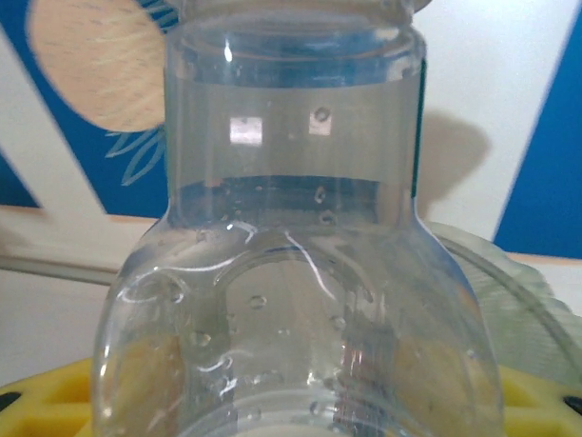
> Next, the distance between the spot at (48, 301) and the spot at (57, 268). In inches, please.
~3.5 in
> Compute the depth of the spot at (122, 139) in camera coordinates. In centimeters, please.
~46.1 cm
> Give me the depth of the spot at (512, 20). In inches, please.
~11.3 in
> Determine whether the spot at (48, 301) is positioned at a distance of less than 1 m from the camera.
yes
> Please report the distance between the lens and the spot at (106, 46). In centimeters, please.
~38.1 cm
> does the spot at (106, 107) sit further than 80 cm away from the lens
no
